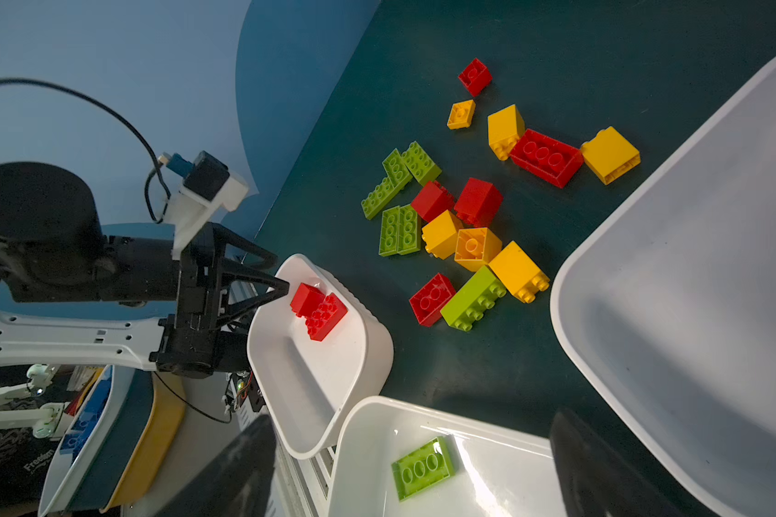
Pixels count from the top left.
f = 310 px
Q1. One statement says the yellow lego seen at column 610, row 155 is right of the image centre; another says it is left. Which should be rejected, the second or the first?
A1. The second

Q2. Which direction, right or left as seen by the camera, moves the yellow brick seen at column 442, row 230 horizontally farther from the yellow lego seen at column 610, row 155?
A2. Left

